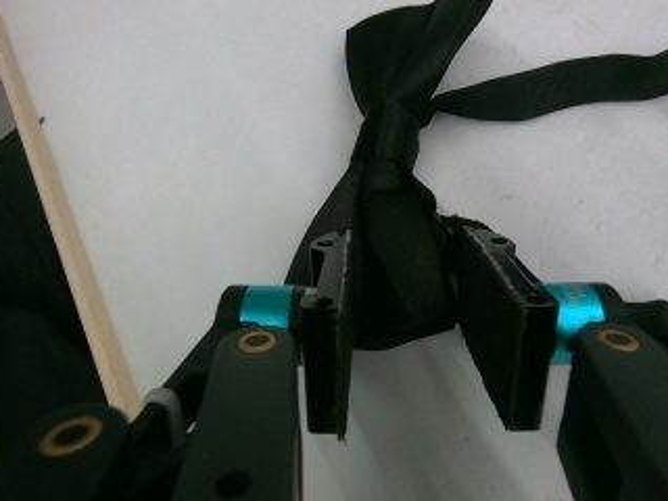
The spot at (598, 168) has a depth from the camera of 12 cm.
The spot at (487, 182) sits 12 cm from the camera.
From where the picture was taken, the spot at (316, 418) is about 7 cm away.
